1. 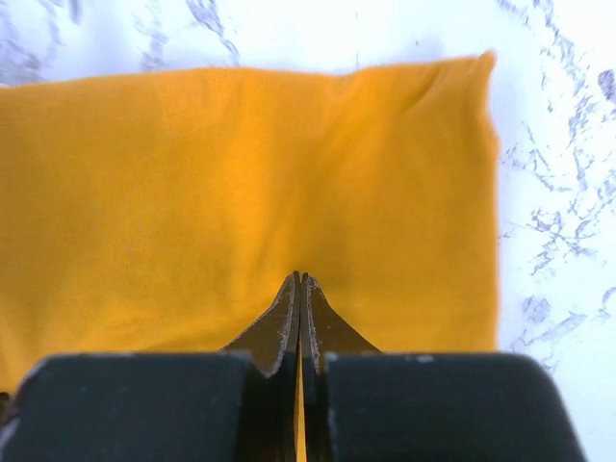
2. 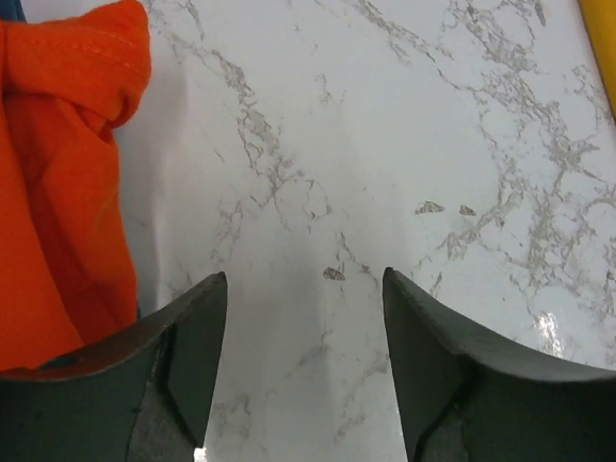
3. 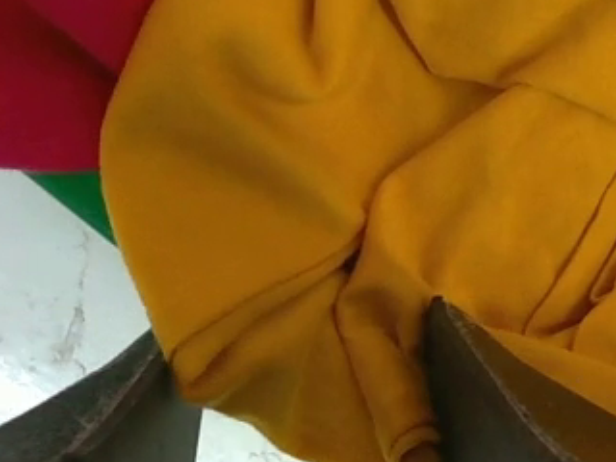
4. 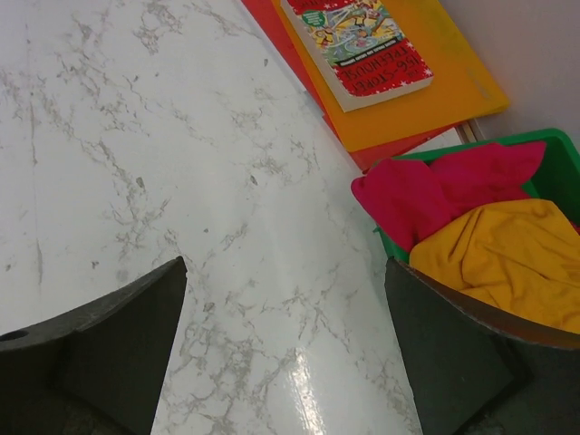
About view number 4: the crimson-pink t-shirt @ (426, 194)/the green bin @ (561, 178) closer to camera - the crimson-pink t-shirt
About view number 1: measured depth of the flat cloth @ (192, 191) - 6.3 inches
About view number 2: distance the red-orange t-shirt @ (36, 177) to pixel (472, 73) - 9.0 inches
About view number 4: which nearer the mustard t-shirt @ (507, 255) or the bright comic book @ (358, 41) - the mustard t-shirt
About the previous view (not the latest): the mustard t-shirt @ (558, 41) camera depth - 5.5 inches
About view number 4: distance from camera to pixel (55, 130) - 16.3 inches
